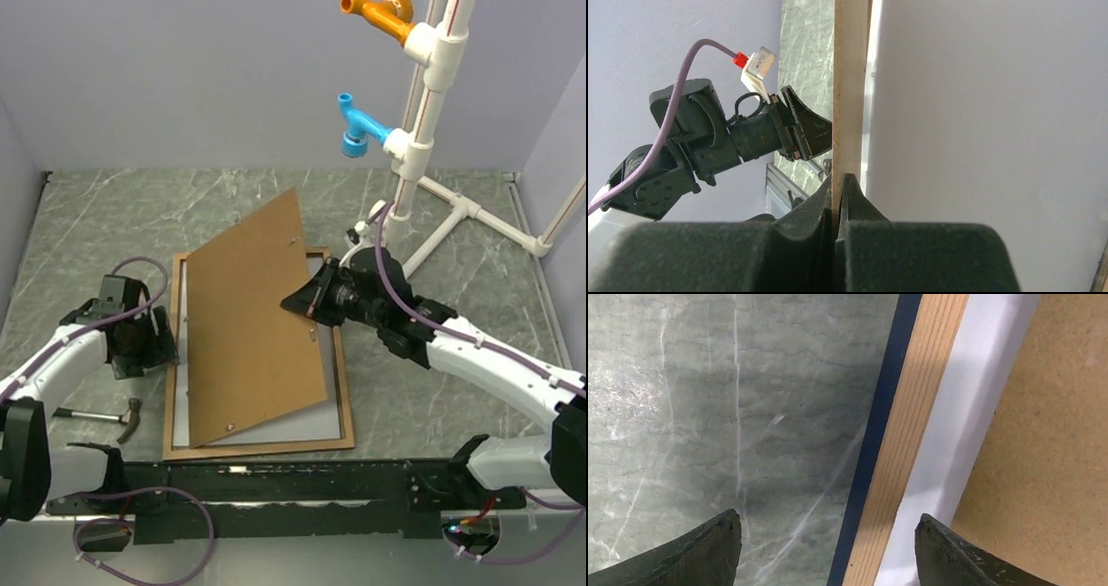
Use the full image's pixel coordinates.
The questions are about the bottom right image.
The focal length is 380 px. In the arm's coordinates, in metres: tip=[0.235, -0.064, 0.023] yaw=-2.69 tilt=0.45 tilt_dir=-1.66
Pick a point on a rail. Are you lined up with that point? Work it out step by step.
Rail: pixel (909, 437)
Spot straight below the gripper: (819, 496)
Gap right in the image ~ 0.032 m
Gap up in the image ~ 0.031 m
Image right, in the arm's axes = (cos(yaw), sin(yaw)) = (cos(-2.69), sin(-2.69)) = (-0.900, -0.436)
Image up, in the arm's axes = (-sin(yaw), cos(yaw)) = (0.436, -0.900)
Move = gap right * image right + gap up * image up = 0.032 * (-0.900, -0.436) + 0.031 * (0.436, -0.900) = (-0.015, -0.042) m
Goal = tip + move = (0.235, -0.064) + (-0.015, -0.042) = (0.220, -0.106) m
Length of the move = sqrt((-0.015)**2 + (-0.042)**2) = 0.045 m
Lined up (within 0.02 m)? 0.045 >= 0.02, so no
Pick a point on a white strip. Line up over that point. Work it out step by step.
White strip: pixel (958, 437)
Spot straight below the gripper: (819, 496)
Gap right in the image ~ 0.056 m
Gap up in the image ~ 0.026 m
Image right, in the arm's axes = (cos(yaw), sin(yaw)) = (cos(-2.69), sin(-2.69)) = (-0.900, -0.436)
Image up, in the arm's axes = (-sin(yaw), cos(yaw)) = (0.436, -0.900)
Move = gap right * image right + gap up * image up = 0.056 * (-0.900, -0.436) + 0.026 * (0.436, -0.900) = (-0.039, -0.048) m
Goal = tip + move = (0.235, -0.064) + (-0.039, -0.048) = (0.196, -0.112) m
Length of the move = sqrt((-0.039)**2 + (-0.048)**2) = 0.062 m
Lined up already (within 0.02 m)? 0.062 >= 0.02, so no
